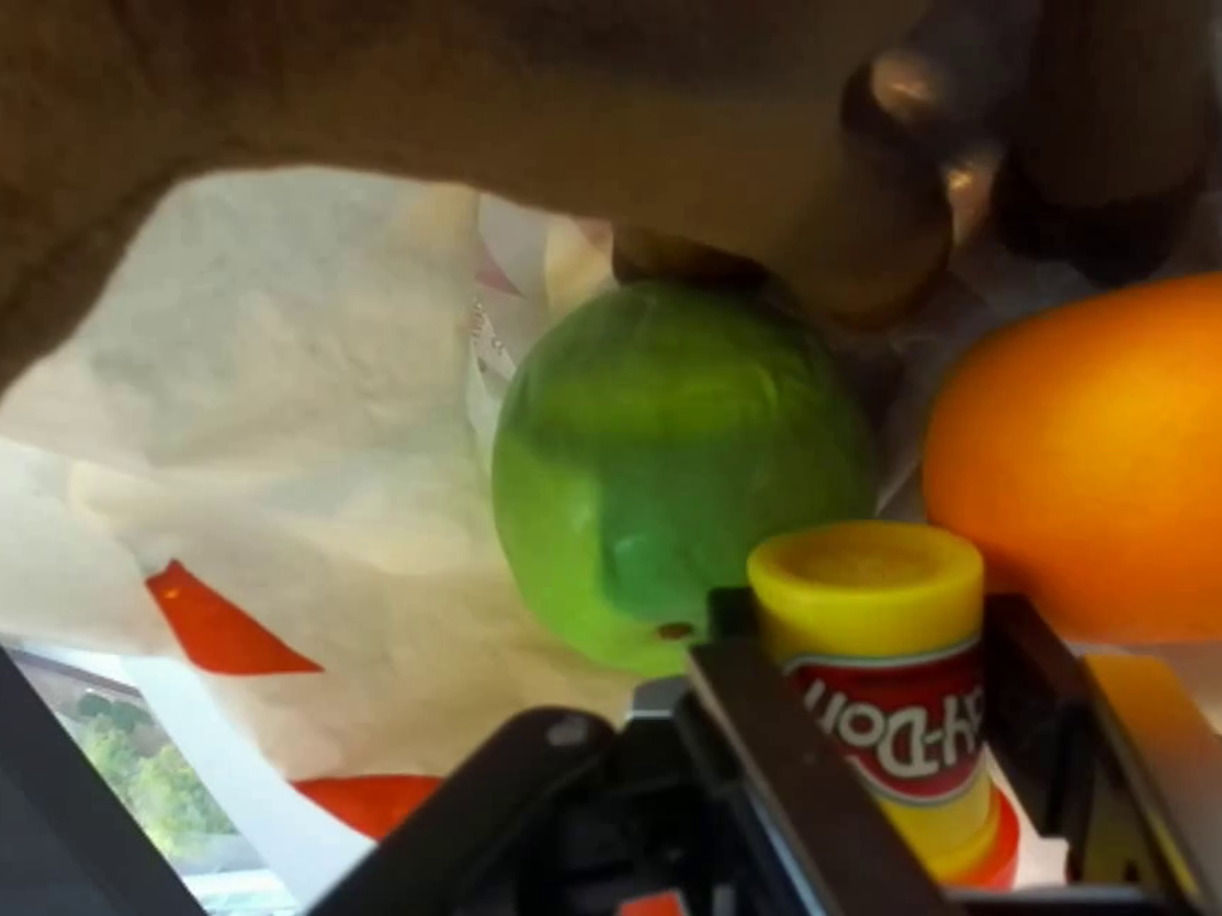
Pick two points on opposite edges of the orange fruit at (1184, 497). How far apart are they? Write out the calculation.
Real size ≈ 5.3 cm
Edge pixels: (1151, 282), (1207, 639)
Apparent size = √((1207 − 1151)² + (639 − 282)²) = 361 px
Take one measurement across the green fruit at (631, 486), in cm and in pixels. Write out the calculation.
Real size ≈ 6.8 cm
Edge pixels: (516, 583), (813, 335)
Apparent size = √((813 − 516)² + (583 − 335)²) = 387 px
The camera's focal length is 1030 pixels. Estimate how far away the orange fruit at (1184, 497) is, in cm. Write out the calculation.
Depth = focal length × real size / apparent size = 1030 × 5.3 / 361 = 15.1 cm
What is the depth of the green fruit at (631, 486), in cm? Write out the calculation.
Depth = focal length × real size / apparent size = 1030 × 6.8 / 387 = 18.1 cm
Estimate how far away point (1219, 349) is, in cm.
14.1
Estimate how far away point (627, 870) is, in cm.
11.6
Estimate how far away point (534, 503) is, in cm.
17.8
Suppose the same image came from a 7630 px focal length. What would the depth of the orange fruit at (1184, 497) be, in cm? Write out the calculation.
Depth = focal length × real size / apparent size = 7630 × 5.3 / 361 = 112.0 cm
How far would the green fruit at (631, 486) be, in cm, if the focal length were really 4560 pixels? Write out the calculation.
Depth = focal length × real size / apparent size = 4560 × 6.8 / 387 = 80.1 cm
